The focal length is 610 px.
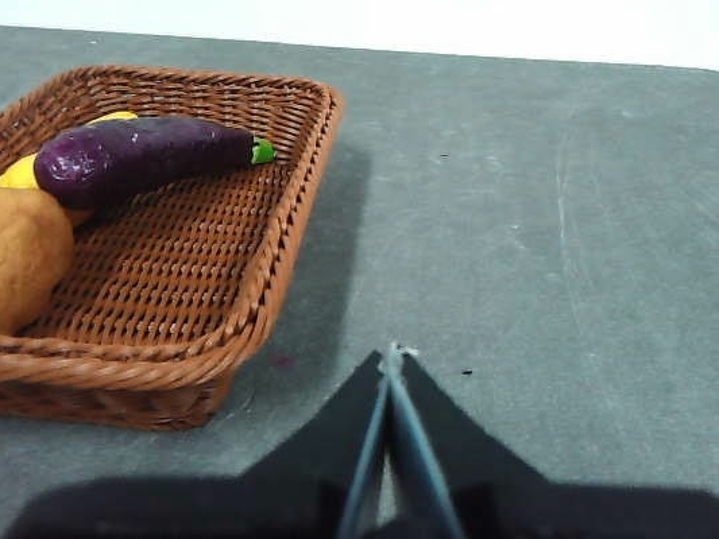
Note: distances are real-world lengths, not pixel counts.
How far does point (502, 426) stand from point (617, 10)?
55.6cm

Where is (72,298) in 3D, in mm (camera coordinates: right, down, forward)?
(-133, 13, 293)

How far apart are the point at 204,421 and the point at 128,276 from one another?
0.306 feet

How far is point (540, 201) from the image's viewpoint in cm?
41.3

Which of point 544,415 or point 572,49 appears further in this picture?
point 572,49

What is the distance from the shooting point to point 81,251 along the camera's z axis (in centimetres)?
32.1

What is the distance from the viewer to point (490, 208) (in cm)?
40.4

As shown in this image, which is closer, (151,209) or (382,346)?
(382,346)

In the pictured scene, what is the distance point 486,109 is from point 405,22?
18.1cm

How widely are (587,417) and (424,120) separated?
326mm

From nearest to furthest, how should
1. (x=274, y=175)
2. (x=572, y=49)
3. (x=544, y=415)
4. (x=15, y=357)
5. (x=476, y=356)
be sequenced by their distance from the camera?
(x=15, y=357), (x=544, y=415), (x=476, y=356), (x=274, y=175), (x=572, y=49)

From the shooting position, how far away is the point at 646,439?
10.03 inches

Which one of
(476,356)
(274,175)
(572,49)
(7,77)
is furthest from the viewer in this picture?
(572,49)

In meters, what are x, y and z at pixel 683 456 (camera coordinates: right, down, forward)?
(0.134, 0.077, 0.248)

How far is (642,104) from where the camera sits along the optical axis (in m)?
0.570

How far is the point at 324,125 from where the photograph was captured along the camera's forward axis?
35.3cm

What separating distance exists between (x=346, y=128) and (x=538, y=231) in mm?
195

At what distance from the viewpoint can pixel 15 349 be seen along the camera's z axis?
206 millimetres

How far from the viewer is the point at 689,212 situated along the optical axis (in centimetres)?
40.6

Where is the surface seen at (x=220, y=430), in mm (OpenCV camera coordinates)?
(-56, 66, 255)

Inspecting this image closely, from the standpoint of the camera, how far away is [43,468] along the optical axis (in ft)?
0.787

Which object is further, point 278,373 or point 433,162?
point 433,162

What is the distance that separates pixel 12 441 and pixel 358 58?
0.518 metres
